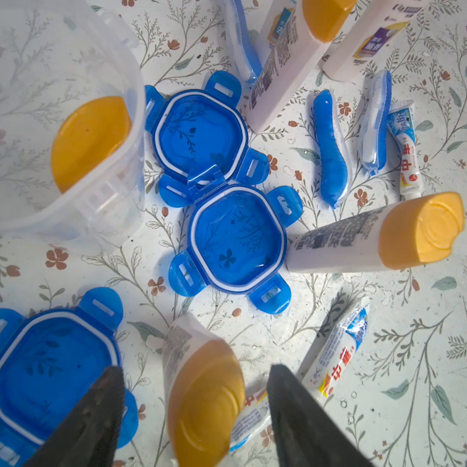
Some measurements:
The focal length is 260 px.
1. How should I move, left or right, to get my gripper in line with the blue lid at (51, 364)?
left
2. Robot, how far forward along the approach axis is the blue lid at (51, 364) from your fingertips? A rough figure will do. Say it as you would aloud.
six centimetres
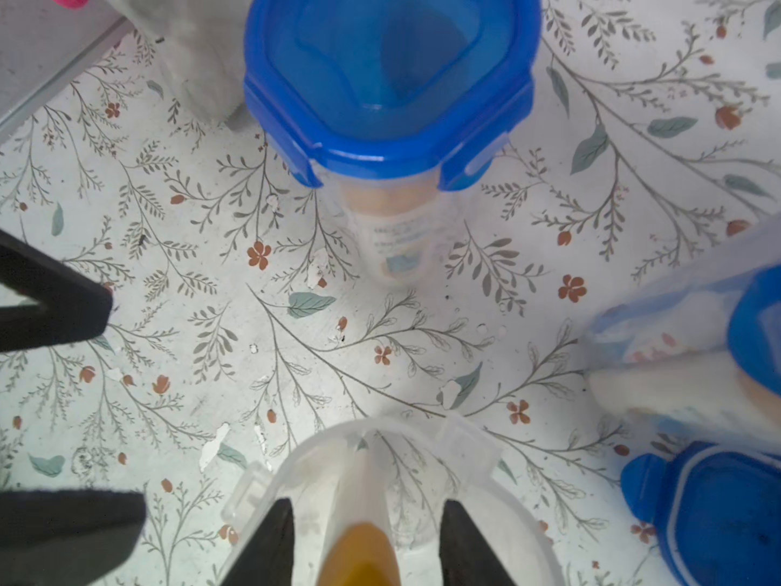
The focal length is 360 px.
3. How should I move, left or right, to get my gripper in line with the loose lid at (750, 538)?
right
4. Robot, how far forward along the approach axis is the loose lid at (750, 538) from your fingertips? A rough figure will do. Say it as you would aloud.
six centimetres
